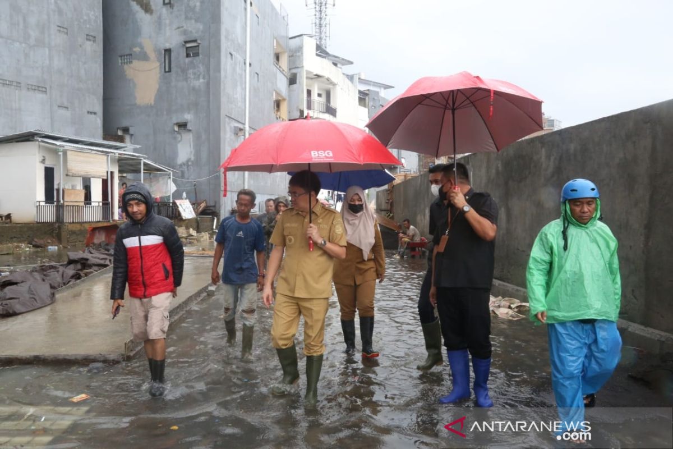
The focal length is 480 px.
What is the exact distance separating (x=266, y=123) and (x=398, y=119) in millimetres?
30263

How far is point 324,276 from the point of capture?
3.96m

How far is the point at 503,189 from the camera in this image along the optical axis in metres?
8.88

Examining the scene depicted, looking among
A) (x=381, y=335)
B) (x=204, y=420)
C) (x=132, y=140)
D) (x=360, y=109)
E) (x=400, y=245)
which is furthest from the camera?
(x=360, y=109)

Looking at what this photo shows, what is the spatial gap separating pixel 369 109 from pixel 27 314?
170ft

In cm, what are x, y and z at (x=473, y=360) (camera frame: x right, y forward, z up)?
(110, 384, -109)

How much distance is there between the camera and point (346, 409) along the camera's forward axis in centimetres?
385

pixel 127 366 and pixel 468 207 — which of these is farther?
pixel 127 366

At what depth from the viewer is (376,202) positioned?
34.3m

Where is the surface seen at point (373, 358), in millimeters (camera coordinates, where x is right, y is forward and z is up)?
(393, 5141, -1431)

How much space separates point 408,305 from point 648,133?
4.32m

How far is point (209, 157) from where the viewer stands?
27000mm

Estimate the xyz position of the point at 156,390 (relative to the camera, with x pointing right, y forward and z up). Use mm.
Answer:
(-1542, 4109, -1422)

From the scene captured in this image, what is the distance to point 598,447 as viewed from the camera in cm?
308

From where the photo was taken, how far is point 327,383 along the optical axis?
4.45 m

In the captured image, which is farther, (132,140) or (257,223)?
(132,140)

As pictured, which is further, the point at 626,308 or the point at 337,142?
the point at 626,308

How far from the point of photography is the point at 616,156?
18.4 feet

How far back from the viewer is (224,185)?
4.62 meters

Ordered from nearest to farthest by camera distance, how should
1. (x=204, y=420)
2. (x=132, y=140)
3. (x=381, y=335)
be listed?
(x=204, y=420)
(x=381, y=335)
(x=132, y=140)

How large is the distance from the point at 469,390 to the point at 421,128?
97.2 inches

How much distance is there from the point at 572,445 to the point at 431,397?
3.93 feet

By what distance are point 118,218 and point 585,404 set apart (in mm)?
22814
